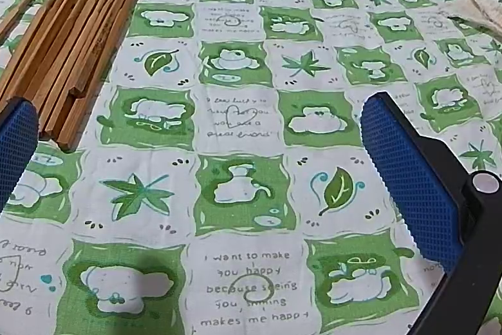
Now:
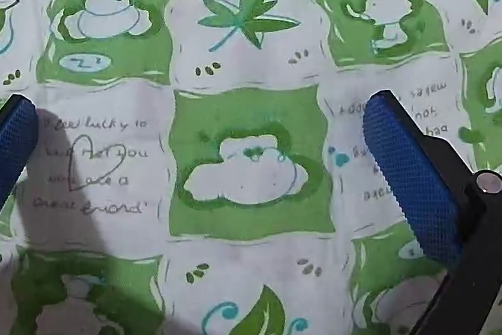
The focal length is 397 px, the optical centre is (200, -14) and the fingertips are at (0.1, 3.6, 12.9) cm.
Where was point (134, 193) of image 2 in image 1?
[264, 127]
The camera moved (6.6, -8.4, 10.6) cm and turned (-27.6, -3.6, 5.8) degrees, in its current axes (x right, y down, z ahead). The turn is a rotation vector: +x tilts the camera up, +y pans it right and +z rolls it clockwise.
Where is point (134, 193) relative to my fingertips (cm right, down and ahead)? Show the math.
Match in image 1: (264, 127)
Lens distortion: noticeable, but triangulation still works here
Corrected for the turn = (264, 127) rotated by (27.6, 3.6, -5.8) degrees = (291, -78)
Shift in y = -78 − 193 = -271 px
Pixels from centre = -78 − (-14) = -64 px
Depth = (focal length × move down − pixels from centre × move ahead) / shift = (397 × (-8.4) − (-64) × 10.6) / (-271) = (-3334.8 − (-678.4)) / (-271) = -2656.4 / (-271) = 9.8 cm
Right of the camera ≈ -1.8 cm
Down from the camera ≈ 5.7 cm
From the fingertips = (right, down, depth) − fingertips = (-1.8, 5.7, 9.8) − (0.1, 3.6, 12.9) = (-1.9, 2.1, -3.1) cm
Is that point where the fingertips would close? maybe
